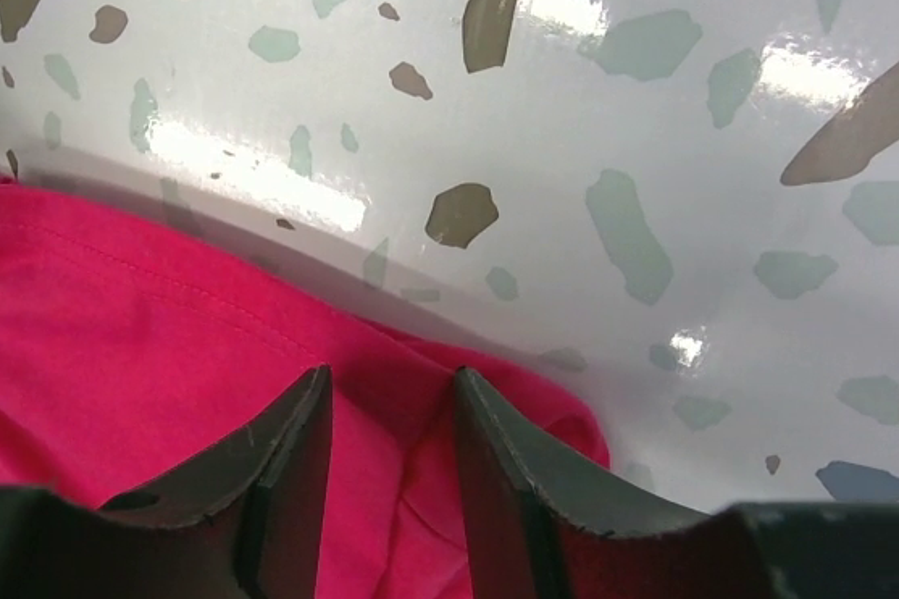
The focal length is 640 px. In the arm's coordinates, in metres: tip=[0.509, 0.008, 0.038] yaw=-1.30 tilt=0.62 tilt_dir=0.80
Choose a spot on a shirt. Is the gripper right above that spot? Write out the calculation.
Shirt: at (112, 344)
Where the gripper would land: (401, 369)
Error right in the image ≈ -0.094 m
Error up in the image ≈ -0.009 m, after correcting for the viewing angle (in raw pixels, the point is above the landing spot)
Image right, in the arm's axes = (cos(yaw), sin(yaw)) = (cos(-1.30), sin(-1.30)) = (0.267, -0.964)
Image up, in the arm's axes = (-sin(yaw), cos(yaw)) = (0.964, 0.267)
Move = error right · image right + error up · image up = -0.094 · (0.267, -0.964) + (-0.009) · (0.964, 0.267) = (-0.034, 0.088) m
New position = tip + move = (0.509, 0.008) + (-0.034, 0.088) = (0.475, 0.096) m
Length of the move = √((-0.034)² + 0.088²) = 0.094 m
Lined up (within 0.02 m)? 0.094 ≥ 0.02, so no
